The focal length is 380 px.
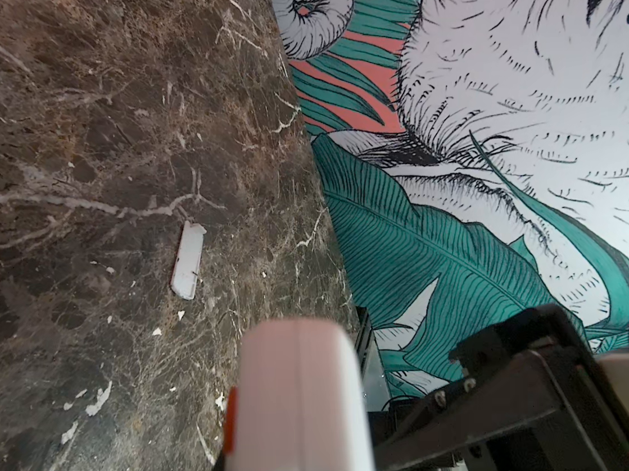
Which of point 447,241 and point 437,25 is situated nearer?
point 437,25

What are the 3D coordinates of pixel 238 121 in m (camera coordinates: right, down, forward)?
(-0.092, -0.127, 0.444)

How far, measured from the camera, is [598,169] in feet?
2.178

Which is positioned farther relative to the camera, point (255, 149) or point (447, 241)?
point (447, 241)

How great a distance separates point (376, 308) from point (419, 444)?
0.702 m

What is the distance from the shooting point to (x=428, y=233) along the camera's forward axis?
762mm

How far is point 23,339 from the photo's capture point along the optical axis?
17.6 cm

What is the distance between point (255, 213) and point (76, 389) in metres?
0.268

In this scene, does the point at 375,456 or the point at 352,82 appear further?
the point at 352,82

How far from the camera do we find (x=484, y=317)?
0.778 m

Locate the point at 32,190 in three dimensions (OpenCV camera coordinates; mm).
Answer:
(-155, -23, 194)

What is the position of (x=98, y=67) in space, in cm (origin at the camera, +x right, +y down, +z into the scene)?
(-15.4, -11.2, 25.5)

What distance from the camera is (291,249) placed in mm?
518

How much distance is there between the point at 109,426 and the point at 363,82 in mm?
666

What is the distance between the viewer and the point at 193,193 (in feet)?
1.090

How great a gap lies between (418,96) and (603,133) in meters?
0.293

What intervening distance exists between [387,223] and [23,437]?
2.229ft

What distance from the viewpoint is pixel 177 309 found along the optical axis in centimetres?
28.3

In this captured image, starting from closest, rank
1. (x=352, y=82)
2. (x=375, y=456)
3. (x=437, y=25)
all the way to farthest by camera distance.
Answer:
(x=375, y=456) → (x=437, y=25) → (x=352, y=82)

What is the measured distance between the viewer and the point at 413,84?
702 mm

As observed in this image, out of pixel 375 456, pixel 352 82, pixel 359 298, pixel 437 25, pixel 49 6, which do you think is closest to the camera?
pixel 375 456

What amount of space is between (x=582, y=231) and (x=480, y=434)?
27.09 inches

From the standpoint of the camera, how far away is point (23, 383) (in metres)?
0.173
